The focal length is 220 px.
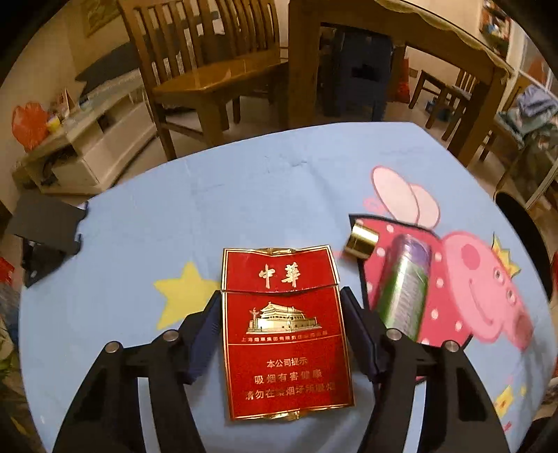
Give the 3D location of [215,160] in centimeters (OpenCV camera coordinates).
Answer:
(-6.2, -7.5, 18.3)

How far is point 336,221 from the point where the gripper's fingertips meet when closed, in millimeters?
64

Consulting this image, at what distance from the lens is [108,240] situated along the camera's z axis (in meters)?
0.142

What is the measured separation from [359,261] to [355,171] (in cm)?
8.6

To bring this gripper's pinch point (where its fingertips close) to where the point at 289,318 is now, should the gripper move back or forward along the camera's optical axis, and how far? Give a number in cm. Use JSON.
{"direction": "back", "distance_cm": 3.2}

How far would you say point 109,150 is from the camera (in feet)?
2.448

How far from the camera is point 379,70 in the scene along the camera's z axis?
2.777ft

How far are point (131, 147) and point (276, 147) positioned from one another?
1.165m

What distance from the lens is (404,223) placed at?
14.2cm

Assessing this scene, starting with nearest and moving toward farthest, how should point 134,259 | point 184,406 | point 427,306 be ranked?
1. point 184,406
2. point 427,306
3. point 134,259

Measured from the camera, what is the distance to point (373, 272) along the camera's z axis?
12.4 centimetres

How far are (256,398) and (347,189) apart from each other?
6.02 inches

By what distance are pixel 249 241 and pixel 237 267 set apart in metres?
0.031

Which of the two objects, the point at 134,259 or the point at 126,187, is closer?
the point at 134,259

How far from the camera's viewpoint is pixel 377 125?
222 mm

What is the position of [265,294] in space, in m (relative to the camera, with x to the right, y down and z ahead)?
(-0.008, 0.027, 0.105)

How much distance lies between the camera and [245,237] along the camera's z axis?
14.1cm

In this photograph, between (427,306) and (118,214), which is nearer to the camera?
(427,306)

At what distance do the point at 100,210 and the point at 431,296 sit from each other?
0.298 meters

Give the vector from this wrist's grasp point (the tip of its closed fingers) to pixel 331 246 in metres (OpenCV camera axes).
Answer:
(0.033, -0.031, 0.005)

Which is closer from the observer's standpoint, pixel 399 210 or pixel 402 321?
pixel 402 321

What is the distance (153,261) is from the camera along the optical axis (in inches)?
5.18

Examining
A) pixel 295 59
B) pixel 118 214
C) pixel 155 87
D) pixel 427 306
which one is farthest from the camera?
pixel 155 87

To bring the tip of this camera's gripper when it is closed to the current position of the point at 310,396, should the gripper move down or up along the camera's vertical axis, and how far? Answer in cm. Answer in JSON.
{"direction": "down", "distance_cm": 3.6}

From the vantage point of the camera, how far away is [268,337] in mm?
94

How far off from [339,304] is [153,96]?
858mm

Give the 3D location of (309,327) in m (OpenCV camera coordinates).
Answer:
(0.014, 0.042, 0.096)
